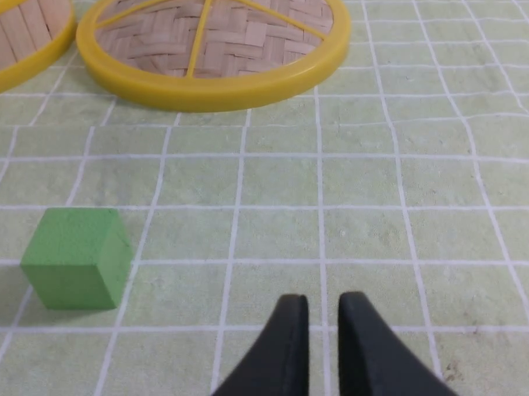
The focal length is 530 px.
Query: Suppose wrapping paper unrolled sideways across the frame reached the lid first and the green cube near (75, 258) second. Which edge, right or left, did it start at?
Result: Right.
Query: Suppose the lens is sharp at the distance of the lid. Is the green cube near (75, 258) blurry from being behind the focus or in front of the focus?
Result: In front of the focus.
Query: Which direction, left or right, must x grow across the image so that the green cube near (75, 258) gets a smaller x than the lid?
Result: Right.
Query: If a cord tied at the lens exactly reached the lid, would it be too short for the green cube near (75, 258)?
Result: No.
